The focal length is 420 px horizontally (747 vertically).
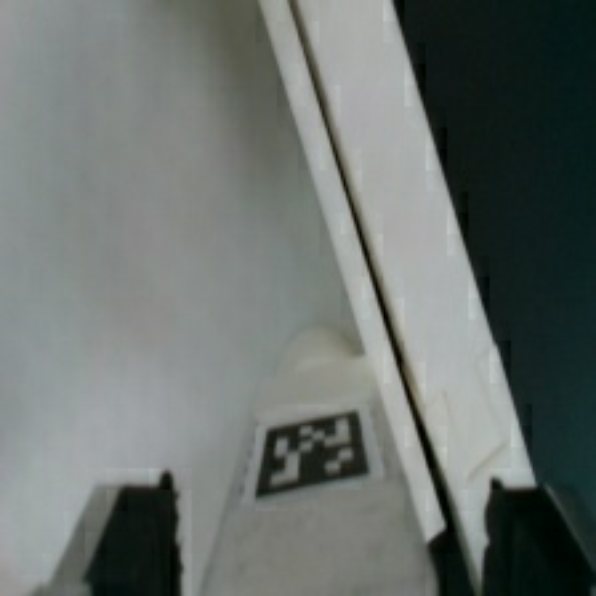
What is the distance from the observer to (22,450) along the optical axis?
0.143 metres

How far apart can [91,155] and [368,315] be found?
0.301 feet

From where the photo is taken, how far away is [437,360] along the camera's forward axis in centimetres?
11.0

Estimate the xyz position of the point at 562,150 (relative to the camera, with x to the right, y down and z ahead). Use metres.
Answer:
(0.082, -0.025, 0.133)

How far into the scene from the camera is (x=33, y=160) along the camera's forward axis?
0.134m

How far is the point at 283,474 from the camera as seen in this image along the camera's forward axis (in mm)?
70

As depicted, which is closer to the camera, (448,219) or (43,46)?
(448,219)

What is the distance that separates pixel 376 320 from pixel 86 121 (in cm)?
9.7

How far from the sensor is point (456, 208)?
135 millimetres

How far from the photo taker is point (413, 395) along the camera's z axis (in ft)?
0.373

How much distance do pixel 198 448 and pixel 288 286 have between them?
44mm

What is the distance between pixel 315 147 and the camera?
10.7 cm

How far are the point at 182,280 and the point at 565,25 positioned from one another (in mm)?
128

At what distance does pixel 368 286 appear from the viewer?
11.0 cm

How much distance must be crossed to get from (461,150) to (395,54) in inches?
1.62

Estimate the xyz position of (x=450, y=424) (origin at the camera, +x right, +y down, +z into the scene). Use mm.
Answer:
(39, 20, 112)

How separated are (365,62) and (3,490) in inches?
5.66

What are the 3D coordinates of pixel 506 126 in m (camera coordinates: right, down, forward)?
(0.064, -0.029, 0.132)

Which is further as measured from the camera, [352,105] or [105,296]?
[105,296]

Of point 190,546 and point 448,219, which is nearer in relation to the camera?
point 448,219

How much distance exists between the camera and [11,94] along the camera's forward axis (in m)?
0.133
